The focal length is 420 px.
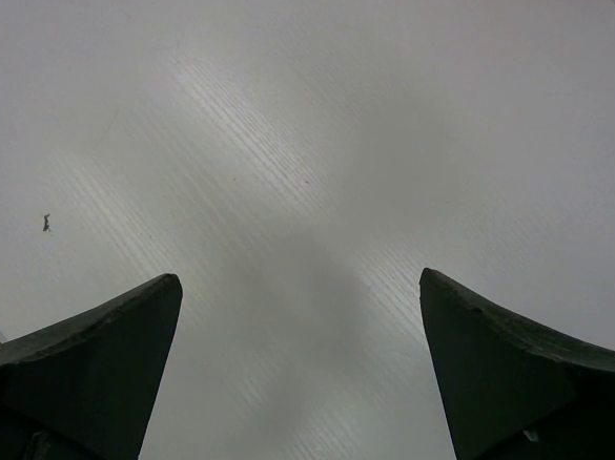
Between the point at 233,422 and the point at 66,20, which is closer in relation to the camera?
the point at 233,422

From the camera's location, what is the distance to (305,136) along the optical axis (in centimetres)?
29.1

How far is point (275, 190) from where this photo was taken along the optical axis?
288mm

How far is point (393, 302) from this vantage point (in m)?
0.28

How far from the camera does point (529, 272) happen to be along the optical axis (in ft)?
0.90

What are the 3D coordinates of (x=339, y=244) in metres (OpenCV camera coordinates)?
(0.021, 0.010, 0.282)

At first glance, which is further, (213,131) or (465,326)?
(213,131)

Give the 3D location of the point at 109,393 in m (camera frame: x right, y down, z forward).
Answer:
(-0.047, 0.039, 0.099)

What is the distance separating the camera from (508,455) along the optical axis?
8.2 cm

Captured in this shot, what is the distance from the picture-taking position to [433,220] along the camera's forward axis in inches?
11.07

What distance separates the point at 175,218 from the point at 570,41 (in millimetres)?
306

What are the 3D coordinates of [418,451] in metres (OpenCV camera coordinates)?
(0.072, 0.143, 0.267)

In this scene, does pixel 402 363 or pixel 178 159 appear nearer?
pixel 402 363

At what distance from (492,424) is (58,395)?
0.09 meters

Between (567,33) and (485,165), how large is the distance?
0.378 feet

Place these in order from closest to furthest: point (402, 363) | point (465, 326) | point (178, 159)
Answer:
1. point (465, 326)
2. point (402, 363)
3. point (178, 159)

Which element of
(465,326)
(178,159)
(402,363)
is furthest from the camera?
(178,159)

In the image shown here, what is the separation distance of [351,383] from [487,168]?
172 millimetres

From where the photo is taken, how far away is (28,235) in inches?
11.52

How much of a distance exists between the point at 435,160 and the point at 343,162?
0.06m

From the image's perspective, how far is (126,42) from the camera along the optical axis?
0.30 meters

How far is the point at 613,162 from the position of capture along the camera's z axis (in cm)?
28.0

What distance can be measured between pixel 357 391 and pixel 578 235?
18.2 cm
